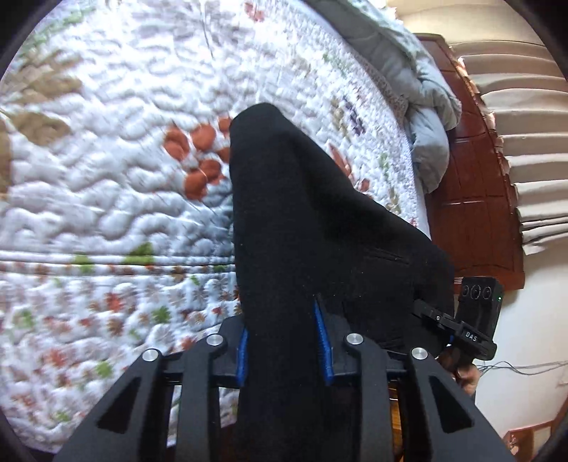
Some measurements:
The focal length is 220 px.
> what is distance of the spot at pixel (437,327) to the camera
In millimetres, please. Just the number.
206
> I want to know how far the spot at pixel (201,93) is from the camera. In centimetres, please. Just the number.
14.3
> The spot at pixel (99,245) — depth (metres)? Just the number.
0.094
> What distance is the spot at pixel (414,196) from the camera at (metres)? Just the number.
0.623
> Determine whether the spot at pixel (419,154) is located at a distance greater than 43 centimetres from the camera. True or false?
True
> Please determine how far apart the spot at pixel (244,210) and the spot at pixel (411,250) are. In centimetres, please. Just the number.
18.2
